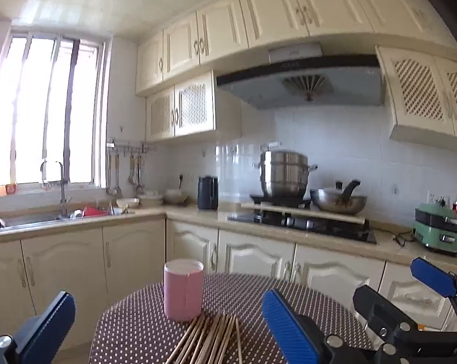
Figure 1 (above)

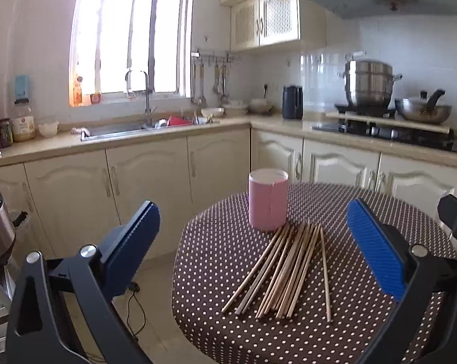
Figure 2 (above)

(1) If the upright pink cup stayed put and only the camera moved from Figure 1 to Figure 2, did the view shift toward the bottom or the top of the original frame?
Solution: the bottom
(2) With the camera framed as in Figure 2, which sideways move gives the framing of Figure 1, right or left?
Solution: right
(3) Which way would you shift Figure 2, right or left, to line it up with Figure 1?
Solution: left
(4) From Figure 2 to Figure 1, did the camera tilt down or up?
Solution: up
